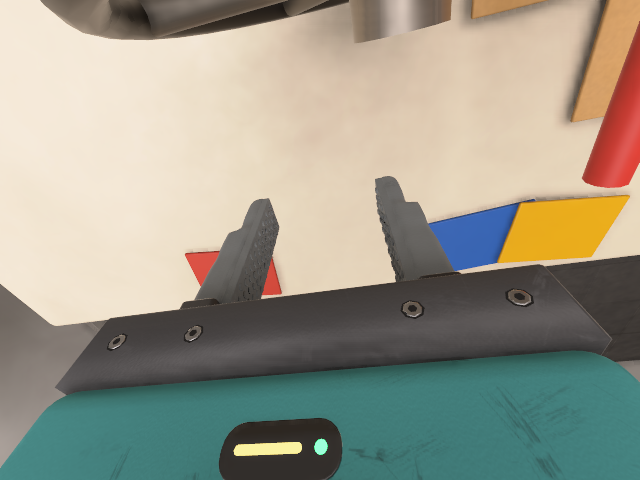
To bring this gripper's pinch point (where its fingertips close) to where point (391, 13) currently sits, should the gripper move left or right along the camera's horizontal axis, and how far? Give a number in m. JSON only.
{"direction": "right", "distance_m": 0.027}

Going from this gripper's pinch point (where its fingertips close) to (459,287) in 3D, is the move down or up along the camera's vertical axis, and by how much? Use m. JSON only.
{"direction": "down", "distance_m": 0.030}

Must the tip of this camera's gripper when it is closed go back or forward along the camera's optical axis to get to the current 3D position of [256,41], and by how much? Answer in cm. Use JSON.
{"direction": "forward", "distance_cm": 11.5}

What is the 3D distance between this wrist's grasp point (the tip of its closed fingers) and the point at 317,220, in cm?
23.4

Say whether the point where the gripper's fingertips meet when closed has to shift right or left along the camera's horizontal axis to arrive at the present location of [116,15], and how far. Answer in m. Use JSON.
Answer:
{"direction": "left", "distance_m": 0.072}

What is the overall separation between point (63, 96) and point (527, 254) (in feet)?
1.993

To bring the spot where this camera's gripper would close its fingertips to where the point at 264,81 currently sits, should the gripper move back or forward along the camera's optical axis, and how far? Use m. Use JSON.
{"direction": "forward", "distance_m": 0.135}

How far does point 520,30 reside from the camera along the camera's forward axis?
0.255m

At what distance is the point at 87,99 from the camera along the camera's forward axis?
0.302 metres

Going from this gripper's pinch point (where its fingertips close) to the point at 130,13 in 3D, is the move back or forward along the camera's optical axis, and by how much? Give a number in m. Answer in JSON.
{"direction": "back", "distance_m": 0.040}

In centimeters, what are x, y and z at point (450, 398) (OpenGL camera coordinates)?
(2.0, -2.5, -4.3)

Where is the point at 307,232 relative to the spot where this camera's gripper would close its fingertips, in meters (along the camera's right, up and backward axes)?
(-0.020, -0.009, -0.247)

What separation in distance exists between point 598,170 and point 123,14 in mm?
248

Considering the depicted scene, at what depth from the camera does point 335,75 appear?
0.281 m

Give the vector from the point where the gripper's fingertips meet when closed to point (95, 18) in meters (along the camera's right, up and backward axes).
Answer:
(-0.063, 0.040, 0.076)

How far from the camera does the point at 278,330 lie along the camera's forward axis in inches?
2.42

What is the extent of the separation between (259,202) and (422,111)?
0.240 meters

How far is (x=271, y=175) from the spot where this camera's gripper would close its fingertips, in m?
0.215

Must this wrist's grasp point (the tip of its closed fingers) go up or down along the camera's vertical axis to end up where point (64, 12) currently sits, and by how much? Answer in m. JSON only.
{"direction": "up", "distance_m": 0.036}

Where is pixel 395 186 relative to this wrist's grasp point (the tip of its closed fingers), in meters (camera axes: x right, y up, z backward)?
(0.033, 0.005, 0.022)
